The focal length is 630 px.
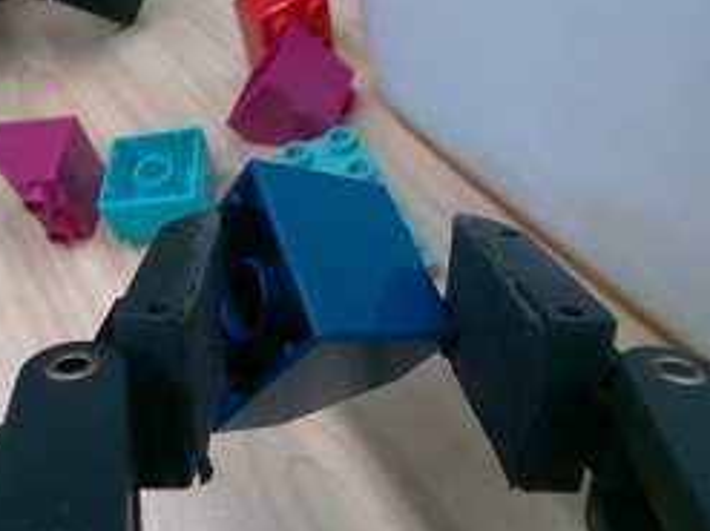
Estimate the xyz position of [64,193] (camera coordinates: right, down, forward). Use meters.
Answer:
(-0.094, -0.023, 0.192)

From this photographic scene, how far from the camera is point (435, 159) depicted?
217 millimetres

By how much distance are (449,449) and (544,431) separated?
0.278ft

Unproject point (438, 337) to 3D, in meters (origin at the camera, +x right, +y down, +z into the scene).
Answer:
(0.013, 0.011, 0.100)

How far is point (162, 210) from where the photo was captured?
0.625 feet

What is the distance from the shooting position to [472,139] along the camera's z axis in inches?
7.30

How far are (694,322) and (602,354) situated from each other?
91 mm

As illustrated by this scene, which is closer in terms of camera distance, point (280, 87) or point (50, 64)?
point (280, 87)

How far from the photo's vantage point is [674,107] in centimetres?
12.1

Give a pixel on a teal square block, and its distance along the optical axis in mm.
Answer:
(156, 182), 194 mm

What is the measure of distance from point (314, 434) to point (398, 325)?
0.080 m

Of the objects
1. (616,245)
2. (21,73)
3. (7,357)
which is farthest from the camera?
(21,73)

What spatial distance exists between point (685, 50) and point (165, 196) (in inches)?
5.75

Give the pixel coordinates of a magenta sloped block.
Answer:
[294,90]

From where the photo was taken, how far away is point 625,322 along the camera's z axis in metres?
0.178

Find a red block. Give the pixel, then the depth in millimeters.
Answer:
(283, 7), 224 millimeters

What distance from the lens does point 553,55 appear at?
0.456ft

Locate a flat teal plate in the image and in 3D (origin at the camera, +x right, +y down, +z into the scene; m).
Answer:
(343, 159), at (-0.004, -0.035, 0.207)

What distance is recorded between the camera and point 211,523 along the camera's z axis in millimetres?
155

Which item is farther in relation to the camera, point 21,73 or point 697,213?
point 21,73

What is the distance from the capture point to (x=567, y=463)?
0.083 m
